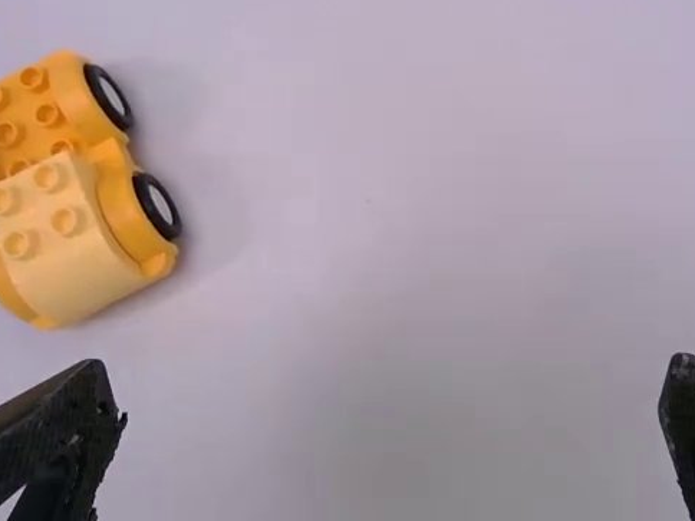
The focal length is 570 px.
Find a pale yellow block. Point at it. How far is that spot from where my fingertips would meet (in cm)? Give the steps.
Where the fingertips would meet: at (389, 389), depth ≈ 9.5 cm
Pale yellow block: at (69, 269), depth ≈ 17.8 cm
Forward = object depth − fingertip depth = 17.8 − 9.5 = 8.3 cm
Right of the fingertips ≈ -10.1 cm
Down from the fingertips ≈ -0.7 cm
Total distance = √(forward² + right² + down²) = √(8.3² + (-10.1)² + (-0.7)²) = 13.1 cm
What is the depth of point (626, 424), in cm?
20.3
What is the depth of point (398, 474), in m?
0.20
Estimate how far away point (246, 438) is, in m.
0.20
